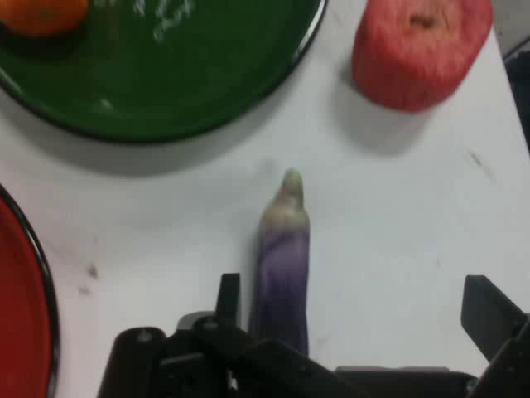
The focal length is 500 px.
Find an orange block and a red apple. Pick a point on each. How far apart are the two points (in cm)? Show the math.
Orange block: pixel (37, 14), depth: about 28.6 cm
Red apple: pixel (420, 50), depth: about 26.0 cm
Difference across the image: about 21.1 cm
Depth difference = 28.6 - 26.0 = 2.6 cm
Straight-line distance = sqrt(difference across the image^2 + depth difference^2) = sqrt(21.1^2 + 2.6^2) = 21.3 cm
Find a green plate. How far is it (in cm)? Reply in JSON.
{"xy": [182, 83], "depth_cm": 30.7}
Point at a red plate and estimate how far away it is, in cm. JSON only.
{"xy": [21, 332], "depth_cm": 28.3}
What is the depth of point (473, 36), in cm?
26.2
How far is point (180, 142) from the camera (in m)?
0.288
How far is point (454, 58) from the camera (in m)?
0.260
